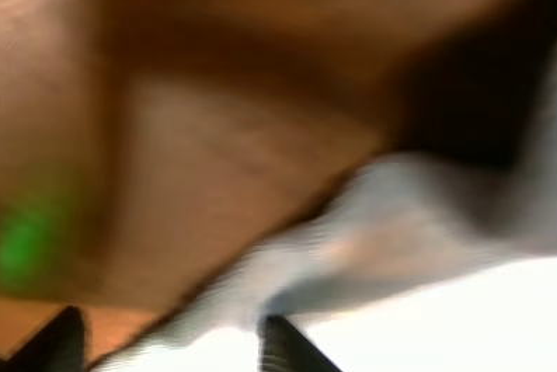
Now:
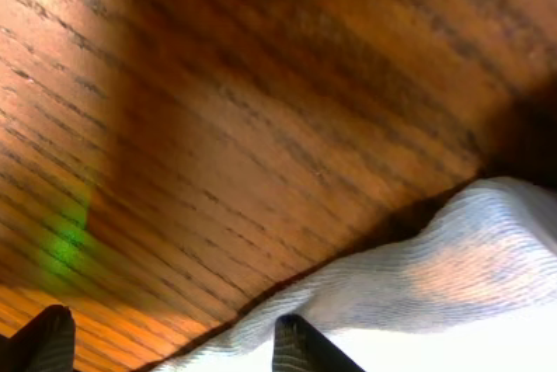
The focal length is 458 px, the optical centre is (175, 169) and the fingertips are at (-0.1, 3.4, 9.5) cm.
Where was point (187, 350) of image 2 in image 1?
[136, 340]
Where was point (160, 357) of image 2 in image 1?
[115, 347]
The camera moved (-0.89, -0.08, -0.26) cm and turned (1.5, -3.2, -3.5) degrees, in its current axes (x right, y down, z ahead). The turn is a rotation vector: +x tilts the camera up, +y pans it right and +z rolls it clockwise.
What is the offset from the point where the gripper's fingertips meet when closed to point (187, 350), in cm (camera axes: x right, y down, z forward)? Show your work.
Same point in image 1: (136, 340)
Lens distortion: small
Corrected for the turn = (136, 340) rotated by (-1.5, 3.2, 3.5) degrees = (151, 351)
Shift in x = 151 - 187 = -36 px
Pixels from centre = 151 - 175 = -24 px
Depth = (focal length * move right - pixels from centre * move ahead) / shift = (458 * (-0.89) - (-24) * (-0.26)) / (-36) = (-407.62 - 6.24) / (-36) = -413.86 / (-36) = 11.5 cm
Right of the camera = (x - centre x) * depth / focal length = (187 - 175) * 11.5 / 458 = 0.3 cm
Down from the camera = (y - centre y) * depth / focal length = (350 - 169) * 11.5 / 458 = 4.5 cm
From the fingertips = (right, down, depth) - fingertips = (0.3, 4.5, 11.5) - (-0.1, 3.4, 9.5) = (0.4, 1.1, 2.0) cm
Would closing now pinch that exact spot? no
